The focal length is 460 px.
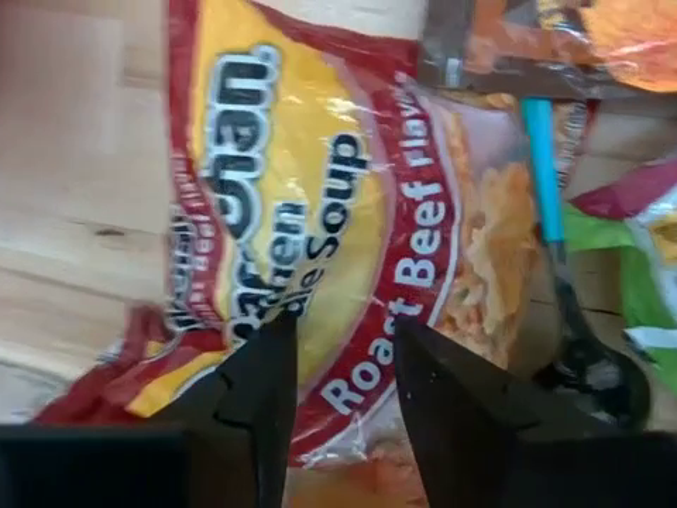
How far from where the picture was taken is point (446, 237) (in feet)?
0.39

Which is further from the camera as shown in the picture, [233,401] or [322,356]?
[322,356]

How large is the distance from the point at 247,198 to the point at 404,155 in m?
0.04

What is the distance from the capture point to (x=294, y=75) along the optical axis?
3.85 inches

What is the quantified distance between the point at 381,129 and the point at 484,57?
4.1 cm

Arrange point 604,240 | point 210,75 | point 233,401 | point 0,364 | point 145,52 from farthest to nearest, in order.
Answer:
point 0,364, point 145,52, point 604,240, point 210,75, point 233,401

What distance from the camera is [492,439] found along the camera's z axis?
0.207 ft

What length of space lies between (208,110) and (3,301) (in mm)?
143

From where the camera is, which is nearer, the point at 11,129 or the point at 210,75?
the point at 210,75

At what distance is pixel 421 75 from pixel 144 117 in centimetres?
9.2

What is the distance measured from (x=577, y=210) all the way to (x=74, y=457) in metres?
0.13

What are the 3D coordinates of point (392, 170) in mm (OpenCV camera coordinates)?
(12, -19, 106)

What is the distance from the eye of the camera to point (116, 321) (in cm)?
16.9

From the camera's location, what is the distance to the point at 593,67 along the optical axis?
118 millimetres

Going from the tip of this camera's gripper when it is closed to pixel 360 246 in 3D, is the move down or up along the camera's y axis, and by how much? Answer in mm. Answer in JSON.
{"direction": "up", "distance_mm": 21}

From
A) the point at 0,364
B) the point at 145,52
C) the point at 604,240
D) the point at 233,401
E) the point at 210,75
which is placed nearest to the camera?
the point at 233,401

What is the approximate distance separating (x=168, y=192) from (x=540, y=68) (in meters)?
0.12

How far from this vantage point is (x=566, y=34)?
0.381ft

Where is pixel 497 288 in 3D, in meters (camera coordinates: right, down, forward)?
(0.046, 0.010, 0.137)

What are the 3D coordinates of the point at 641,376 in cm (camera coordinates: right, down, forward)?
(9.0, 3.6, 14.3)

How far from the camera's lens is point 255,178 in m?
0.10

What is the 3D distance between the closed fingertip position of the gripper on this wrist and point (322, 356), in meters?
0.009

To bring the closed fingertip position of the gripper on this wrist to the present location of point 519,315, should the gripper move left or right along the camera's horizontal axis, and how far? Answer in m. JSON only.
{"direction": "right", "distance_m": 0.052}

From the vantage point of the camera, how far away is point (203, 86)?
0.10 m

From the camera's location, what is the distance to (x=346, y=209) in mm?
104

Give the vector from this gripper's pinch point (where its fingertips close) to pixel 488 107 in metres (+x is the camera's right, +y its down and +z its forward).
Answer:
(0.038, -0.059, 0.018)

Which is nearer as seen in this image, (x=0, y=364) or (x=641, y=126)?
(x=641, y=126)
